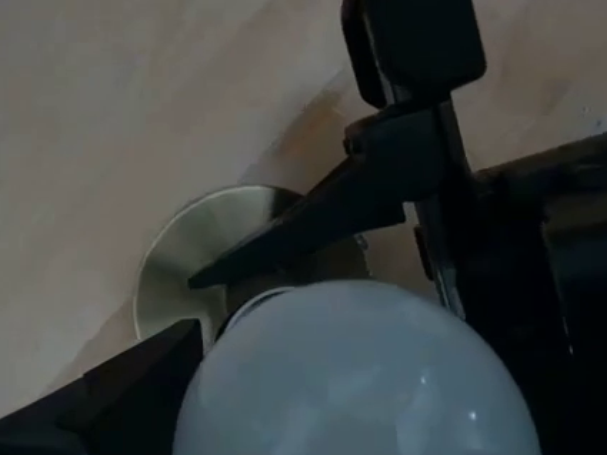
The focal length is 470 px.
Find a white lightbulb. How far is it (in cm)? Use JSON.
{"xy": [354, 410], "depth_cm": 6.2}
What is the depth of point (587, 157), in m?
0.132
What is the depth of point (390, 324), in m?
0.067
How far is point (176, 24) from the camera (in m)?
0.199
